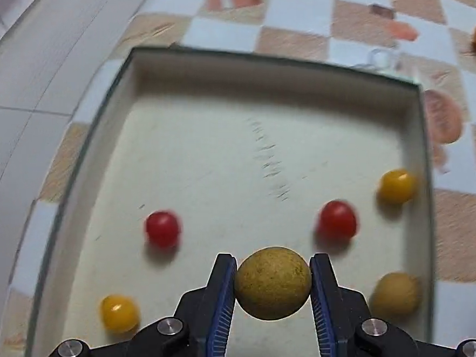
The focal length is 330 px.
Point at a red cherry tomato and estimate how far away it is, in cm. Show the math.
Location: (160, 227)
Edges: (162, 210), (162, 249)
Size in the image = 249 − 210 = 39 px
True size ≈ 2.2 cm
Distance = focal length × true size / size in the image = 330 × 2.2 / 39 = 18.6 cm
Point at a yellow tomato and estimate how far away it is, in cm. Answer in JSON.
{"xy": [397, 187], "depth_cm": 19.6}
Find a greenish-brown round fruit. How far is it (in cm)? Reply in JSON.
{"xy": [274, 280], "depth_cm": 10.5}
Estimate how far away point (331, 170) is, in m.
0.215
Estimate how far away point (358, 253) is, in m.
0.192
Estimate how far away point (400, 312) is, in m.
0.160
